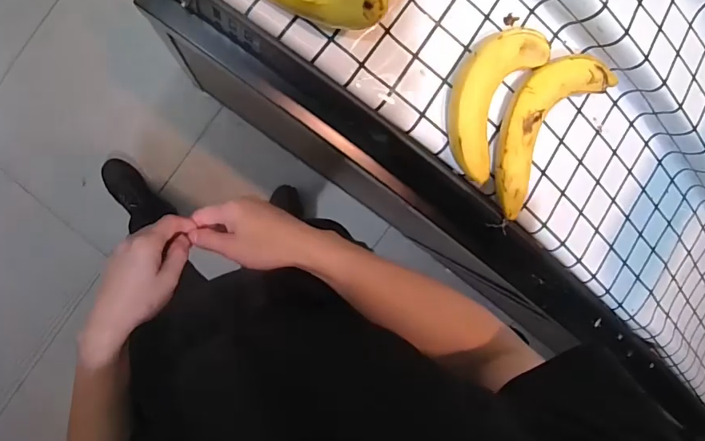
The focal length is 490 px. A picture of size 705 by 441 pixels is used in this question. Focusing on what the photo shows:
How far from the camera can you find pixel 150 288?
0.40 metres

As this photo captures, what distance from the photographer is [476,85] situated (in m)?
0.45

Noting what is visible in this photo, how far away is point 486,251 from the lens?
607 millimetres

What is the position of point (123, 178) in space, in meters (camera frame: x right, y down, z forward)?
(-0.591, -0.100, 1.179)

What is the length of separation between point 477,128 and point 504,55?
0.08 m

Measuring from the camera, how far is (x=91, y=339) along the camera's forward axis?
1.211 feet

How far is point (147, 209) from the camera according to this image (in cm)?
116.4

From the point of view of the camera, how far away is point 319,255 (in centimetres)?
43.8

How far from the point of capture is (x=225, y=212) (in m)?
0.45

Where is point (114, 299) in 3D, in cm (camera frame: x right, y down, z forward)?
(-19.7, 7.4, 38.3)

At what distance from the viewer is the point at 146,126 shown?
1270 millimetres

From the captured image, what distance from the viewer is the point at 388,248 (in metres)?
1.47

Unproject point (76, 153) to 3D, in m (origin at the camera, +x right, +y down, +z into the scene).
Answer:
(-0.780, -0.175, 1.234)

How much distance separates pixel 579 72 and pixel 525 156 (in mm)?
109
